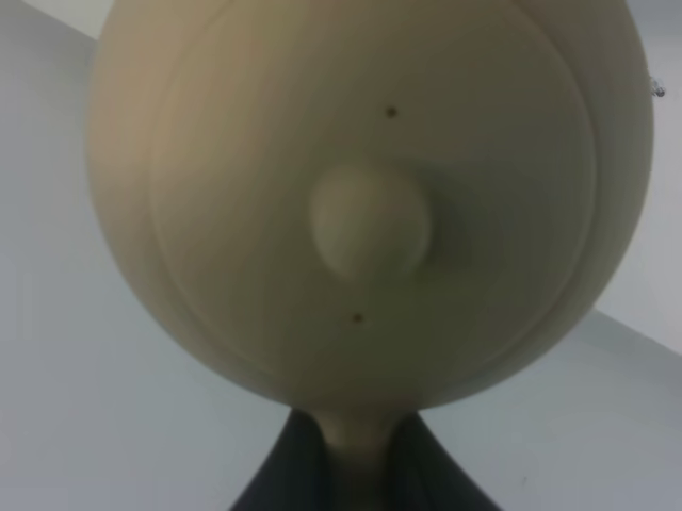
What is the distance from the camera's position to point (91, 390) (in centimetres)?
30.9

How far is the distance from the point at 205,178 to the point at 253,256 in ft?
0.042

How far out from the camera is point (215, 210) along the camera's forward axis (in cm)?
9.0

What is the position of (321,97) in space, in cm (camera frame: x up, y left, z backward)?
(2.1, 0.3, -8.2)

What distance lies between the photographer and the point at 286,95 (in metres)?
0.083

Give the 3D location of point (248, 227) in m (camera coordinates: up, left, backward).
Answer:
(0.005, 0.014, -0.090)

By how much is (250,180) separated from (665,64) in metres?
0.180

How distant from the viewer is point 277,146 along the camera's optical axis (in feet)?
0.279

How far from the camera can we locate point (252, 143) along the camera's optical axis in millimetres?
85

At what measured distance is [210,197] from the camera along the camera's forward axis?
0.089 meters

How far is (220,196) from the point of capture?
0.292ft

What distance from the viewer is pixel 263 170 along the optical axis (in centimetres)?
8.7

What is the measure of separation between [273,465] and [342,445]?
1.3cm

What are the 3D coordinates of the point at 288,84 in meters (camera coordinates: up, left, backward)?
(0.022, 0.007, -0.082)

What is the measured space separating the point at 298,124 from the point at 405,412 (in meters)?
0.050

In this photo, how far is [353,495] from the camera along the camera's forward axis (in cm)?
10.3
